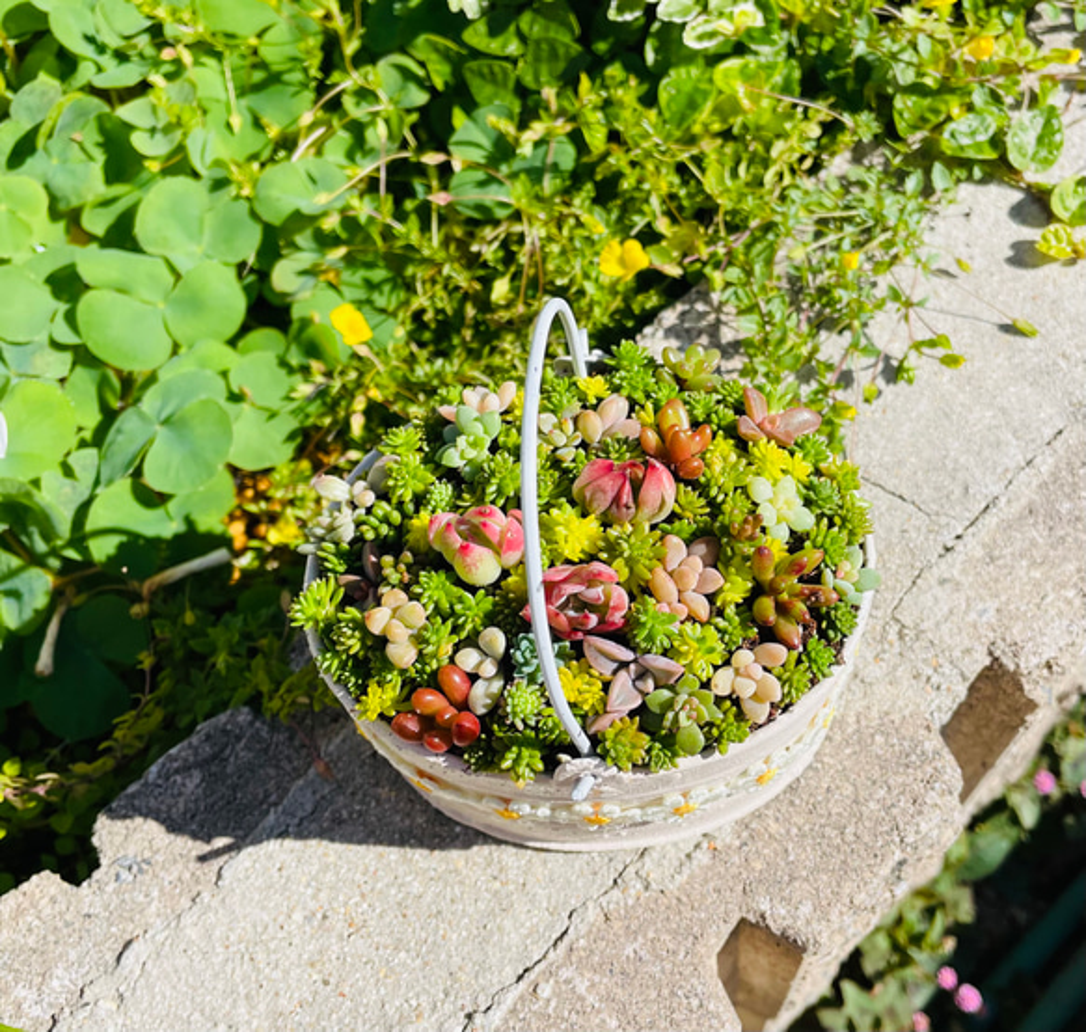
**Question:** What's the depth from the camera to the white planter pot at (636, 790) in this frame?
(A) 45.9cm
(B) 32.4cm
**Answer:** (A) 45.9cm

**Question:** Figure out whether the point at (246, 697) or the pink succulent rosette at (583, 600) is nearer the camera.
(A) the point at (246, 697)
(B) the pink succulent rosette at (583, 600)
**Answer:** (B) the pink succulent rosette at (583, 600)

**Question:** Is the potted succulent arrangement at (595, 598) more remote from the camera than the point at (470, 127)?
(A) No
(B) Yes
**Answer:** (A) No

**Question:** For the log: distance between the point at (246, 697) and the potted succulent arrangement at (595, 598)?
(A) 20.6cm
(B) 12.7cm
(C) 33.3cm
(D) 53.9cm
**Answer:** (A) 20.6cm

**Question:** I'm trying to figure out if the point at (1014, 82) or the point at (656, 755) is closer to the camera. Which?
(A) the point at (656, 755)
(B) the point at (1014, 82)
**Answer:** (A) the point at (656, 755)

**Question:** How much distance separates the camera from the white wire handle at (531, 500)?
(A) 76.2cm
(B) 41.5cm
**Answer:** (B) 41.5cm

